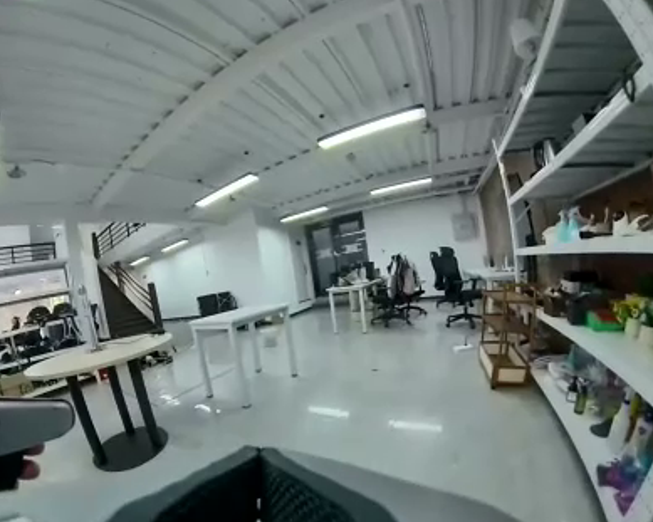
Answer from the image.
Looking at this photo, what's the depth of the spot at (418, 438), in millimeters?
It's about 1231 millimeters away.

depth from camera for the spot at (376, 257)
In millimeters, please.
Its depth is about 6078 millimeters.

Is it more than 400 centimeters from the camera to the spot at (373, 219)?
Yes

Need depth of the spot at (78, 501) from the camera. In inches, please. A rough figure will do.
Around 19 inches.

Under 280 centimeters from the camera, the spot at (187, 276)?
No

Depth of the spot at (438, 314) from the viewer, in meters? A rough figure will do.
It's 4.69 meters away.

